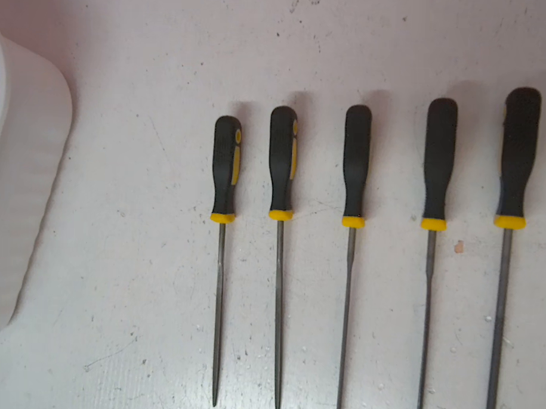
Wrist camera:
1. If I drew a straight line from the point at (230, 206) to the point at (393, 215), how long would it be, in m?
around 0.099m
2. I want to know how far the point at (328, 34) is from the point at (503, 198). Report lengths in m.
around 0.132m
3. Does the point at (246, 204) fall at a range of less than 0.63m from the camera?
yes
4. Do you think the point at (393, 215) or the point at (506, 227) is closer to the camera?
the point at (506, 227)
